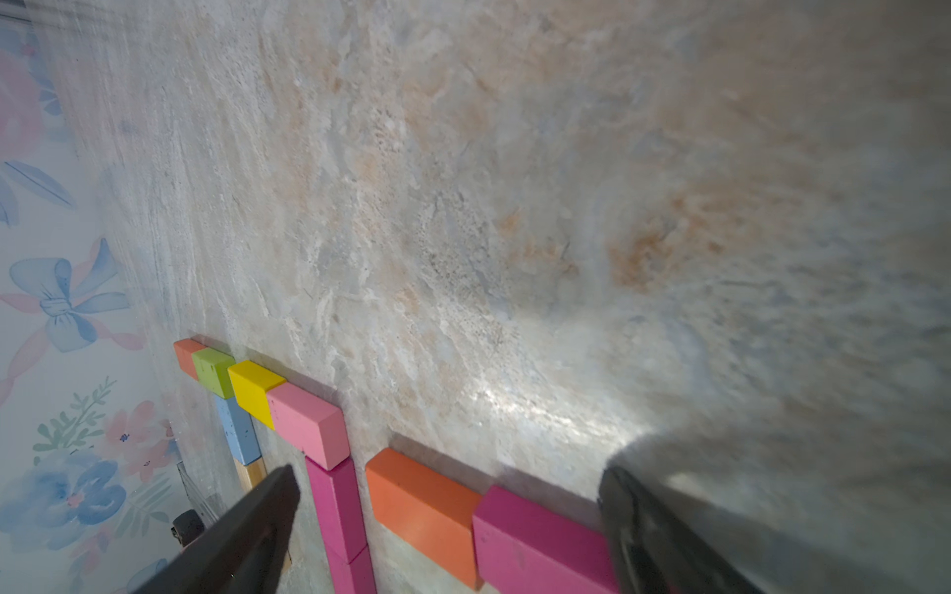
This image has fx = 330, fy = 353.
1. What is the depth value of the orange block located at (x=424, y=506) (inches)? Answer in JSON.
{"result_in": 5.2}
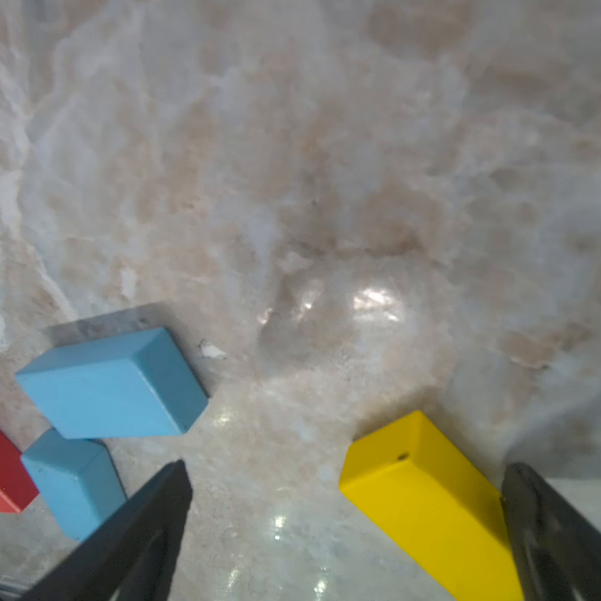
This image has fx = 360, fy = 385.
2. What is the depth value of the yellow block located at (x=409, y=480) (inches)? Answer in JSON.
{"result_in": 3.6}
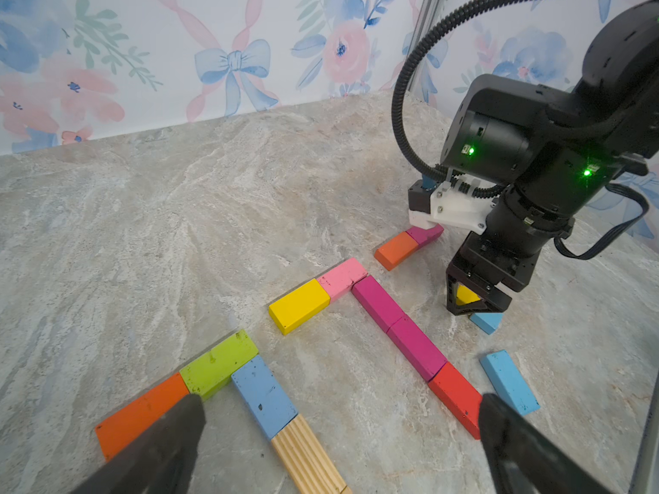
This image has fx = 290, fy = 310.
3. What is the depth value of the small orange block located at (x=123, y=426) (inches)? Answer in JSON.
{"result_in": 8.5}
